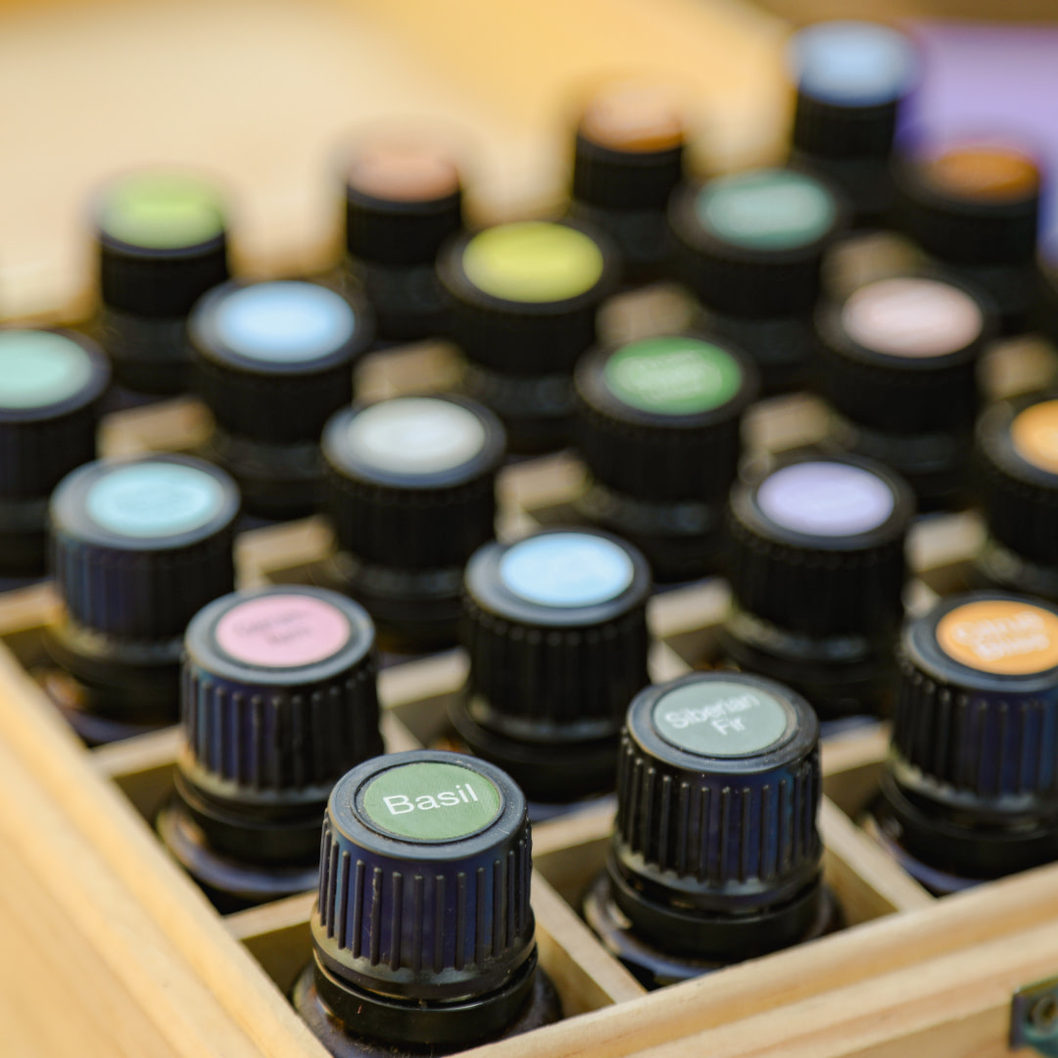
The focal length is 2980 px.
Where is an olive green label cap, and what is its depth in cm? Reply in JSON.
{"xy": [722, 718], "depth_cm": 30.7}
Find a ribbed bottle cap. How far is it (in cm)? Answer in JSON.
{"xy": [717, 814], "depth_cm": 29.9}
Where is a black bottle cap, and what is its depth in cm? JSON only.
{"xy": [425, 898], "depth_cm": 28.5}
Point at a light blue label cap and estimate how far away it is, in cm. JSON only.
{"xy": [283, 321], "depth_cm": 39.8}
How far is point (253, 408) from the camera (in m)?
0.383
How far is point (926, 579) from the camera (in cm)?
37.8
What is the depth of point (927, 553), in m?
0.377
